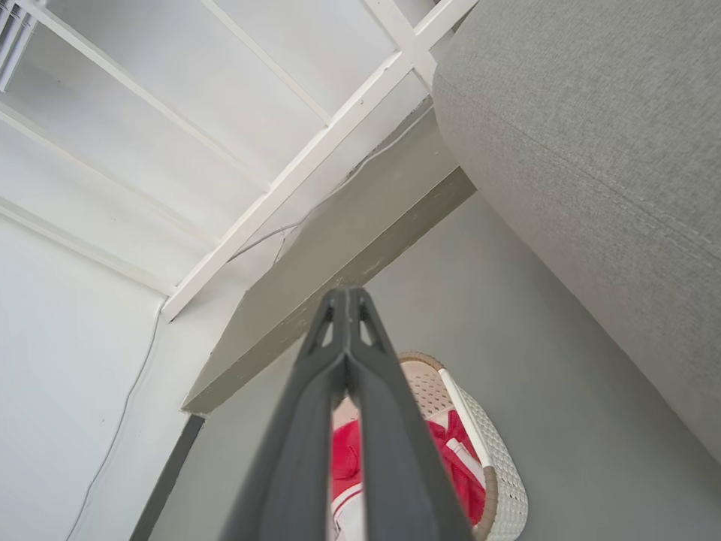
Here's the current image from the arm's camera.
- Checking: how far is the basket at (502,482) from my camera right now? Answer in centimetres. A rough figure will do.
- ~33 centimetres.
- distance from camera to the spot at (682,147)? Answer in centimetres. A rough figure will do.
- ~17 centimetres.
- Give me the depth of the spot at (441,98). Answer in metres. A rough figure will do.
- ~0.41 metres.
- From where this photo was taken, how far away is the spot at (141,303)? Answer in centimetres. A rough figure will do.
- ~89 centimetres.
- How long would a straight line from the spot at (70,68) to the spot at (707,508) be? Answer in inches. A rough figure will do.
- ~49 inches.
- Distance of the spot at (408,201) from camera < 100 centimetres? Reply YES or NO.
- YES.
